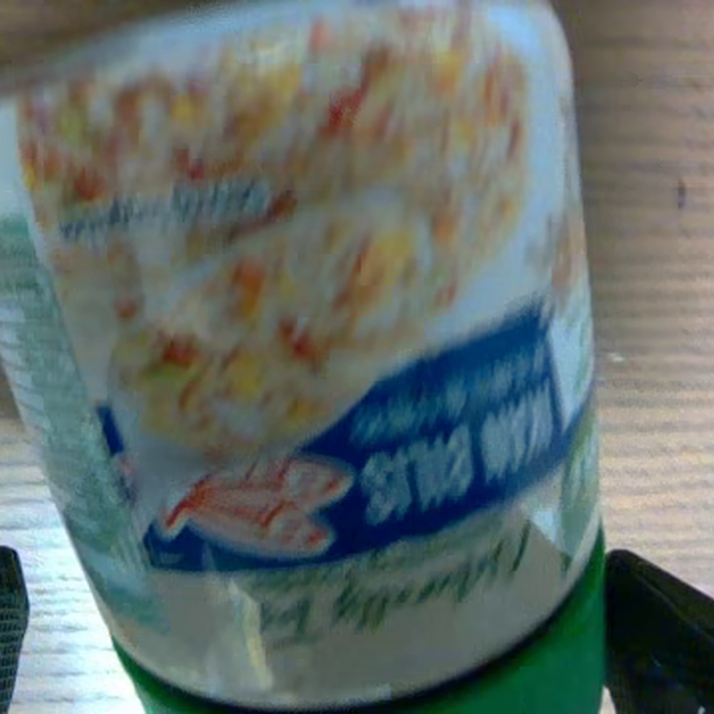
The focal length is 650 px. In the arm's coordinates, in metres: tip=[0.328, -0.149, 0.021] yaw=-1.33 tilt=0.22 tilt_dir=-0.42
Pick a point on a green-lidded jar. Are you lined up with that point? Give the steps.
Green-lidded jar: at (260, 191)
Where the gripper would land: (276, 488)
Offset right in the image ≈ -0.006 m
Offset up in the image ≈ 0.057 m
Image right, in the arm's axes = (cos(yaw), sin(yaw)) = (cos(-1.33), sin(-1.33)) = (0.238, -0.971)
Image up, in the arm's axes = (-sin(yaw), cos(yaw)) = (0.971, 0.238)
Move = offset right × image right + offset up × image up = -0.006 × (0.238, -0.971) + 0.057 × (0.971, 0.238) = (0.054, 0.019) m
New position = tip + move = (0.328, -0.149) + (0.054, 0.019) = (0.382, -0.130) m
Distance to move = √(0.054² + 0.019²) = 0.057 m
Lined up (within 0.02 m)? 0.057 ≥ 0.02, so no
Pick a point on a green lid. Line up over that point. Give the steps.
Green lid: at (542, 681)
Where the gripper would land: (276, 488)
Offset right in the image ≈ 0.026 m
Offset up in the image ≈ 0.004 m
Image right, in the arm's axes = (cos(yaw), sin(yaw)) = (cos(-1.33), sin(-1.33)) = (0.238, -0.971)
Image up, in the arm's axes = (-sin(yaw), cos(yaw)) = (0.971, 0.238)
Move = offset right × image right + offset up × image up = 0.026 × (0.238, -0.971) + 0.004 × (0.971, 0.238) = (0.010, -0.024) m
New position = tip + move = (0.328, -0.149) + (0.010, -0.024) = (0.338, -0.173) m
Distance to move = √(0.010² + (-0.024)²) = 0.026 m
Already lined up (within 0.02 m)? 0.026 ≥ 0.02, so no
